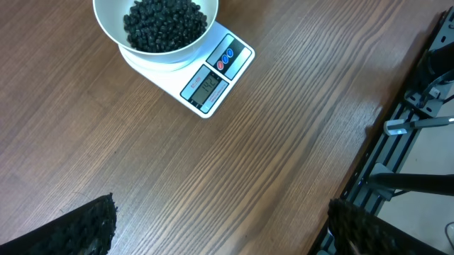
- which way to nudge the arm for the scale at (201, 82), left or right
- Left, I think.
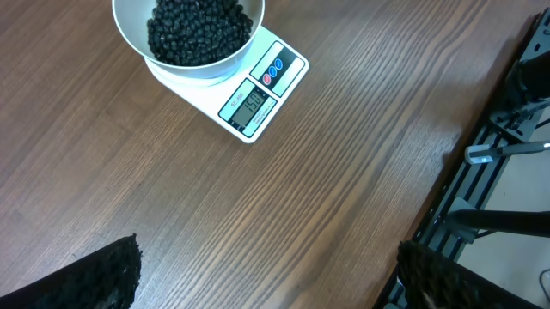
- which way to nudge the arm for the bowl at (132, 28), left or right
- Left, I think.
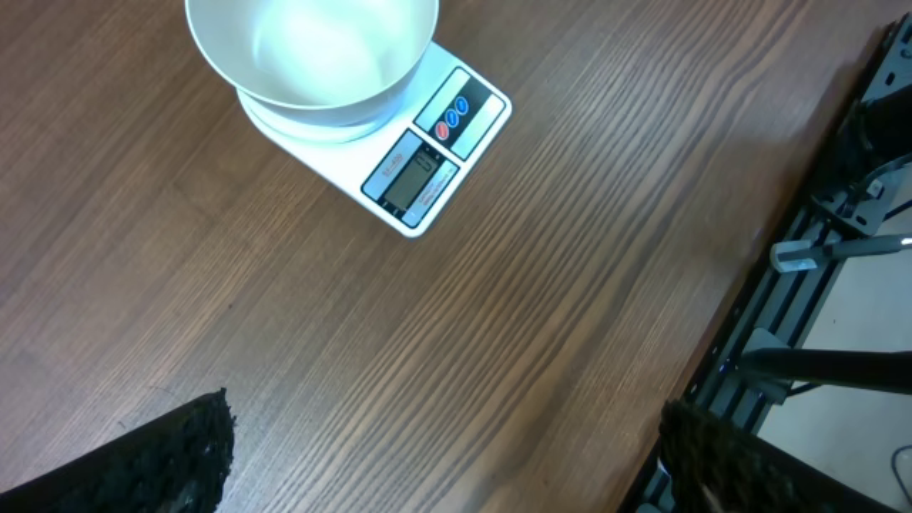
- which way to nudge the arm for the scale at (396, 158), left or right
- Left, I think.
